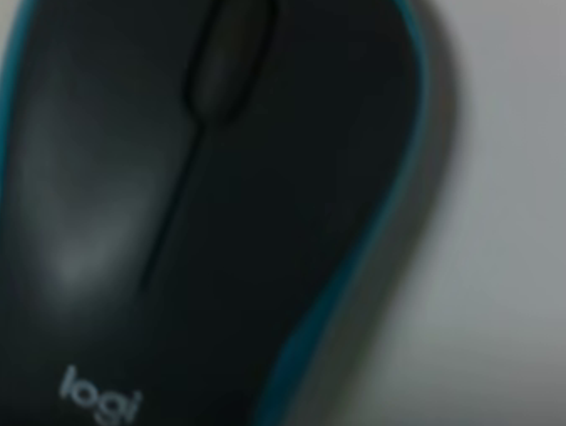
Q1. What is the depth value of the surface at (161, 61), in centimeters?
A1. About 13.0 centimeters

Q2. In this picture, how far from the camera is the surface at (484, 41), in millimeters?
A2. About 158 millimeters

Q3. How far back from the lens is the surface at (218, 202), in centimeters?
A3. About 13.0 centimeters

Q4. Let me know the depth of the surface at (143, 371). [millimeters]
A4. About 128 millimeters

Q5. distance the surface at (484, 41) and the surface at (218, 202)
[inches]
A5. About 2.1 inches

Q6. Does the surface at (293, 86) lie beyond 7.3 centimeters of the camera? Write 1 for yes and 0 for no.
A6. 1

